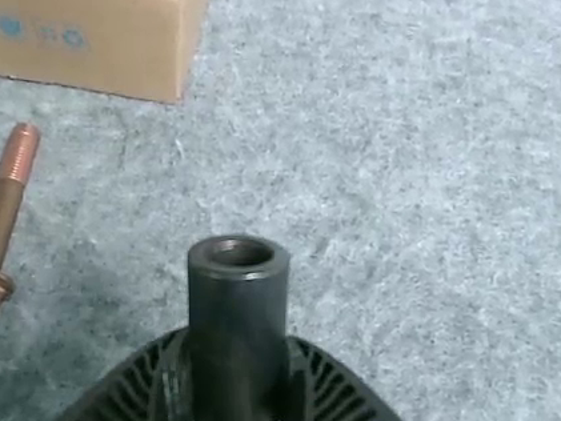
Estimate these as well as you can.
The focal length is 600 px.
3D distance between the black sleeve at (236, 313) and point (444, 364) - 0.104 m
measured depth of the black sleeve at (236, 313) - 0.111 m
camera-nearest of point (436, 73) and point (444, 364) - point (444, 364)
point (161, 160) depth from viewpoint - 0.223 m
